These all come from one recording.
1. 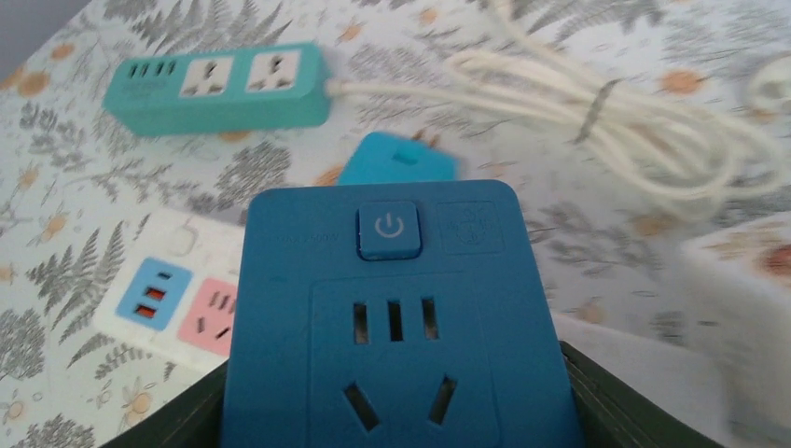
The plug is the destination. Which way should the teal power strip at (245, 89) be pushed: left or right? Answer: Right.
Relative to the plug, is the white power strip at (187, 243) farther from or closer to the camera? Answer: Farther.
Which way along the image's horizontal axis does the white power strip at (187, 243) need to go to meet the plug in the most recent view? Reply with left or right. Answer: Right.
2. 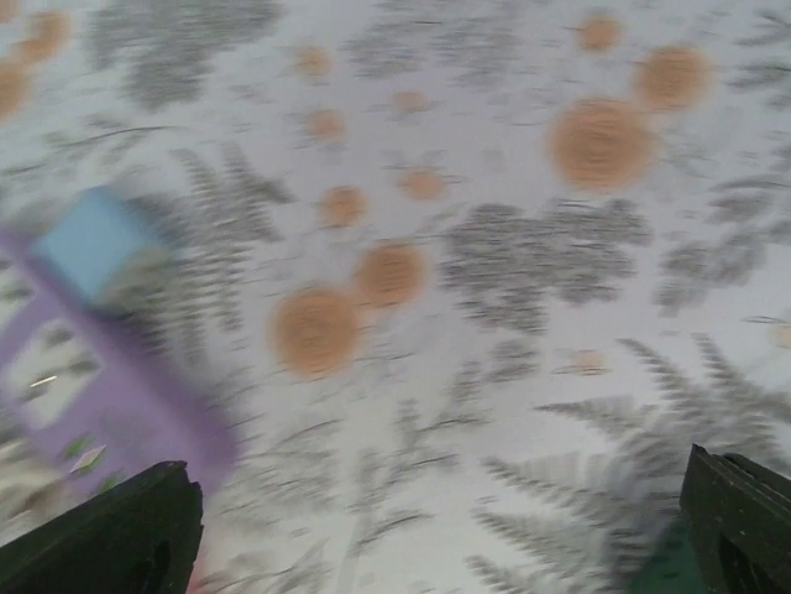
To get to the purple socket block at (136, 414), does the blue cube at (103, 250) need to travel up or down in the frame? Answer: Down.
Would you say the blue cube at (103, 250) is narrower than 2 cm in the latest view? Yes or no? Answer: No.
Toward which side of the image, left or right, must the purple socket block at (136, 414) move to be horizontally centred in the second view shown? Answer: Right.
